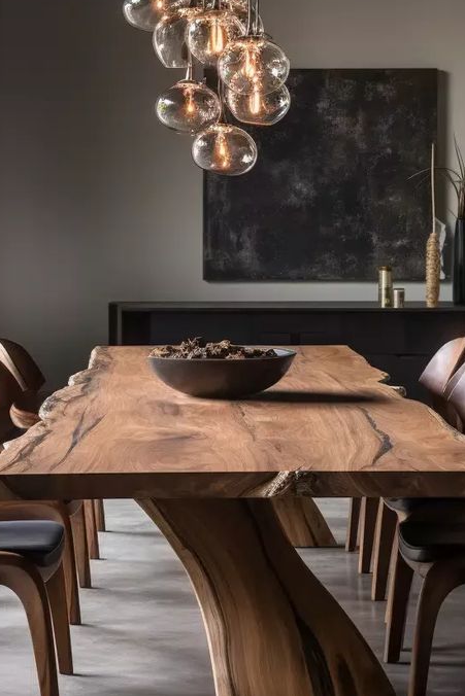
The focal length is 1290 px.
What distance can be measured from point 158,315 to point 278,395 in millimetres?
4315

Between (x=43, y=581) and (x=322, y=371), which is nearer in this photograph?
(x=43, y=581)

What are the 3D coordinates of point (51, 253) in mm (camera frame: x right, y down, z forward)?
(-1251, -650, 8878)

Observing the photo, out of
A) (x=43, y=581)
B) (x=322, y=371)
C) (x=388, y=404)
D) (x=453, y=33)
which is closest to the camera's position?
(x=43, y=581)

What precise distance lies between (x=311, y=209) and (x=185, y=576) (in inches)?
180

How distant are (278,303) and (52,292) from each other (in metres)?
1.60

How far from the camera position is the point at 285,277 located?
880 cm

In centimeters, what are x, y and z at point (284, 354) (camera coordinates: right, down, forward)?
(16, 2, 397)

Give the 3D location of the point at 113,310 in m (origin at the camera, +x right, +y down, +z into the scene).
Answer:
(-0.76, -0.24, 8.23)

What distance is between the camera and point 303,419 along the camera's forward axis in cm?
340

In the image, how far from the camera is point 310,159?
8769 millimetres

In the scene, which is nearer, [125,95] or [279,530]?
[279,530]

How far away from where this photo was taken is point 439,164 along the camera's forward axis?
8.81m

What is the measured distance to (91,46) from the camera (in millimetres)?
8774

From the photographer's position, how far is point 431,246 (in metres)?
8.40

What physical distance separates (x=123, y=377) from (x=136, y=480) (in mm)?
1857

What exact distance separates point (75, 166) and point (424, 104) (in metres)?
2.42

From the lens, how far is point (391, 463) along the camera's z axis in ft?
9.02

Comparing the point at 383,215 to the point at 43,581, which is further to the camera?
the point at 383,215

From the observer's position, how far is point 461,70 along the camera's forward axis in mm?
8794

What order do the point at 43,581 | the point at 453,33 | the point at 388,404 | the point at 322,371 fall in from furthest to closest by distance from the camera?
1. the point at 453,33
2. the point at 322,371
3. the point at 388,404
4. the point at 43,581

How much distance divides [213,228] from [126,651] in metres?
5.32

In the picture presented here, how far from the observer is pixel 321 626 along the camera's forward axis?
128 inches
